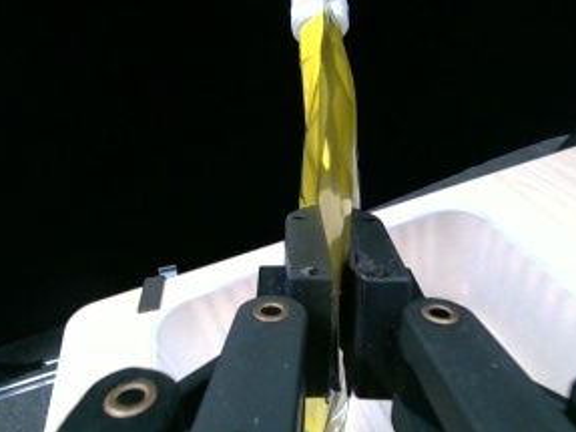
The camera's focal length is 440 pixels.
**Looking at this photo, what's the depth of point 153,205 in millimetres? Format: JSON**
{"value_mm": 880}

**Compute the depth of point 428,167 in camera coordinates. Use millimetres. Format: JSON**
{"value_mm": 1029}

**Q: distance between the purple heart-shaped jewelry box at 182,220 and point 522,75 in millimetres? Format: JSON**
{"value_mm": null}

